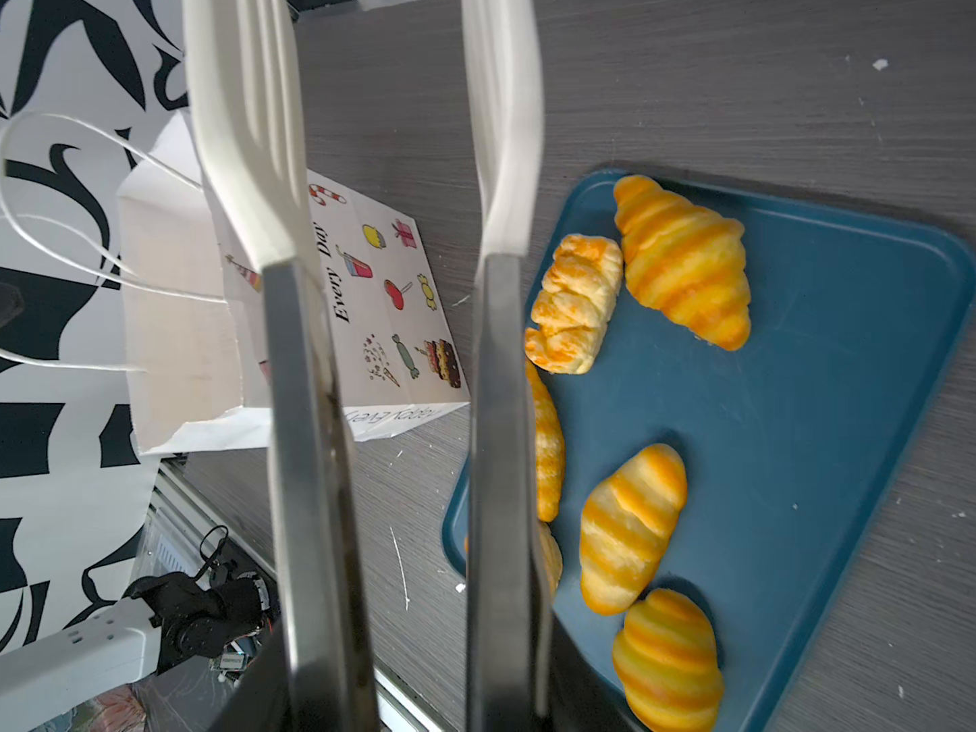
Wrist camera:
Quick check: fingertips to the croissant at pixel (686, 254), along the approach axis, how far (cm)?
~25.0 centimeters
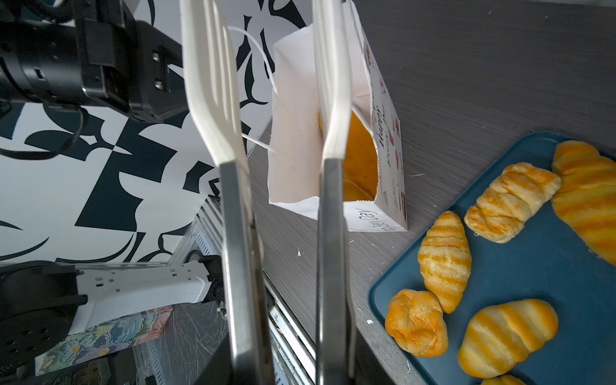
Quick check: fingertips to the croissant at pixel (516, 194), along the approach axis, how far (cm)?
~19.8 centimeters
